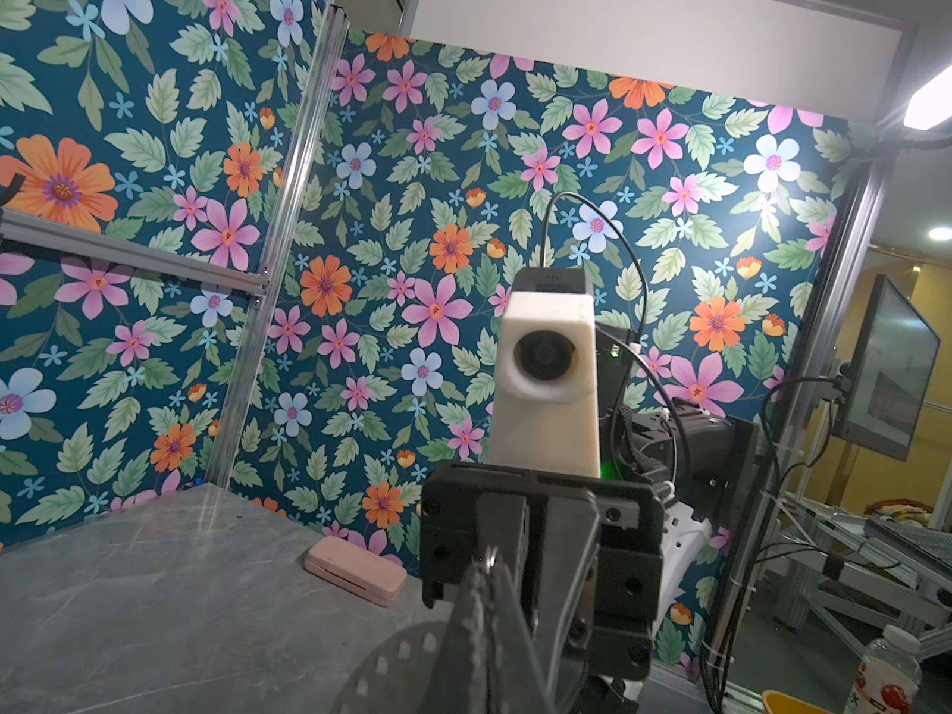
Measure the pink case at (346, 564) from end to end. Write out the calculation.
Physical span ≈ 16.6 cm
Opposite edges: (310, 548), (400, 590)
Apparent span = √((400 − 310)² + (590 − 548)²) = 99 px
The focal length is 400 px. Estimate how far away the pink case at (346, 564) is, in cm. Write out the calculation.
Depth = focal length × physical span / apparent span = 400 × 16.6 / 99 = 67.1 cm
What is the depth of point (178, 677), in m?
0.437
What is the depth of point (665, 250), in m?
0.715
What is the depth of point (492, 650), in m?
0.068
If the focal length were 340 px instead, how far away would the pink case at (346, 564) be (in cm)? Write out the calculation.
Depth = focal length × physical span / apparent span = 340 × 16.6 / 99 = 57.0 cm
